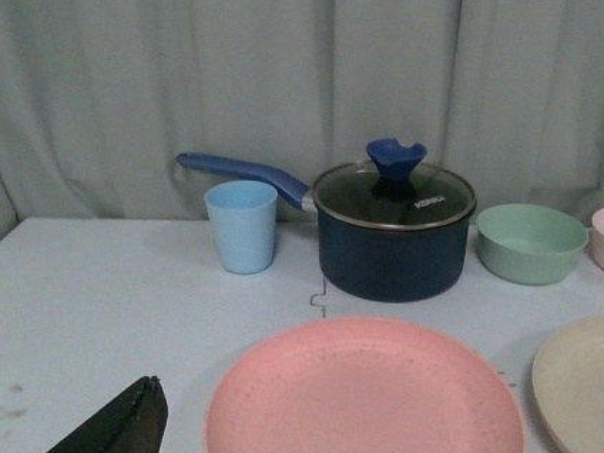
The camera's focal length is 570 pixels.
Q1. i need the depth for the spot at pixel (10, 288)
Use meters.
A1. 0.610 m.

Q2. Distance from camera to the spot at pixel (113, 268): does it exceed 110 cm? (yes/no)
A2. No.

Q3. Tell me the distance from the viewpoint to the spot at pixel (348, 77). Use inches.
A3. 23.7 in.

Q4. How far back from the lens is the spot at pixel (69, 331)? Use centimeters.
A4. 54.7 cm.

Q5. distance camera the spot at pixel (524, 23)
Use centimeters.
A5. 56.3 cm.

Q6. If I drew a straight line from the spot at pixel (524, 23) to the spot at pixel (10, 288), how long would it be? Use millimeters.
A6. 593 mm.

